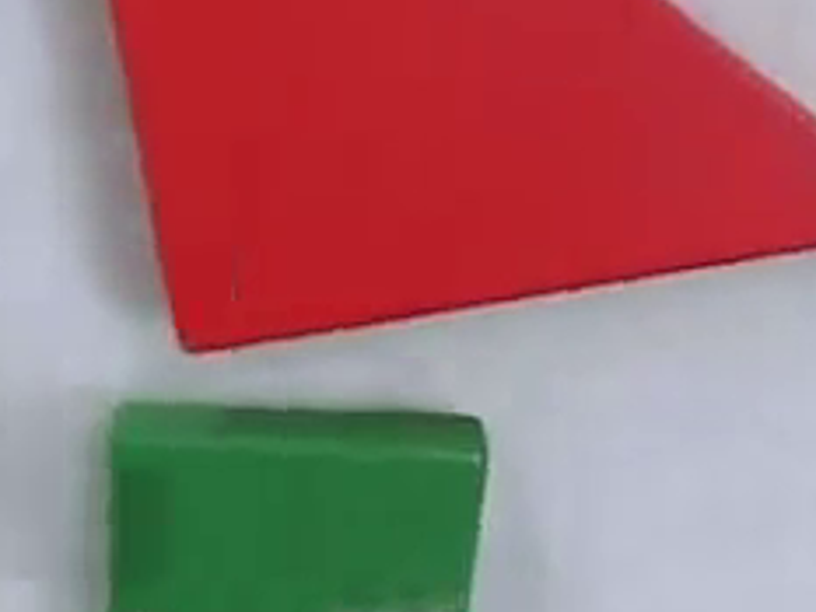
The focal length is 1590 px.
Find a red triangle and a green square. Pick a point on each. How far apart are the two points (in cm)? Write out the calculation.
Red triangle: pixel (415, 106), depth ≈ 12.9 cm
Green square: pixel (267, 526), depth ≈ 14.9 cm
Difference in the image plane ≈ 3.8 cm
Depth difference = 14.9 − 12.9 = 2.0 cm
Total distance = √(difference in the image plane² + depth difference²) = √(3.8² + 2.0²) = 4.3 cm
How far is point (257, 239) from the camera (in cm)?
13.4
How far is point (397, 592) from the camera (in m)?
0.153
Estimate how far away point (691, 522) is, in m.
0.158
